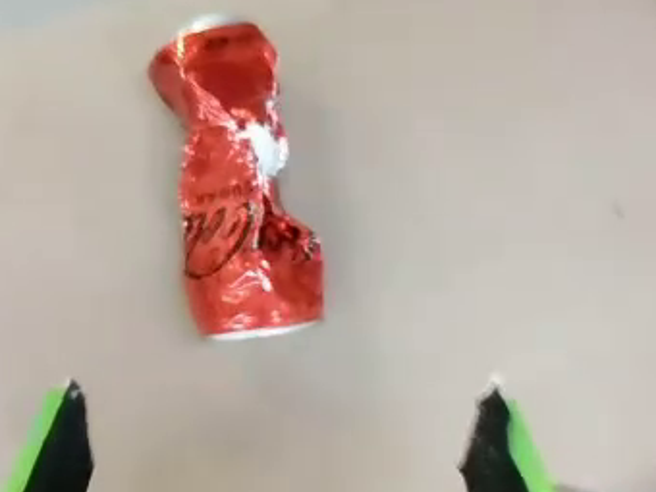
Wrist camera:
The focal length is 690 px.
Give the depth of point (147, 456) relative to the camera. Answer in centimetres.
28.4
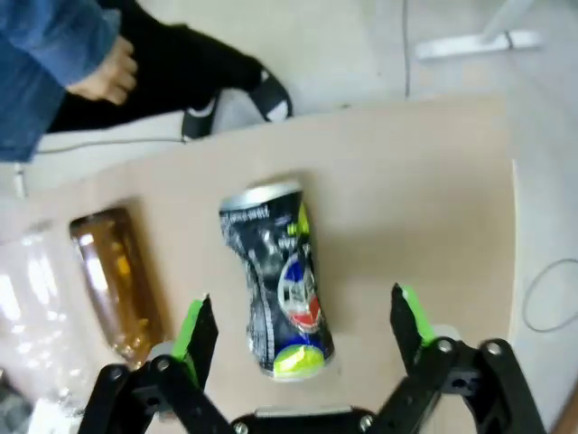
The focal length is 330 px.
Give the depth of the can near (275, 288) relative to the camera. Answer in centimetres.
16.6
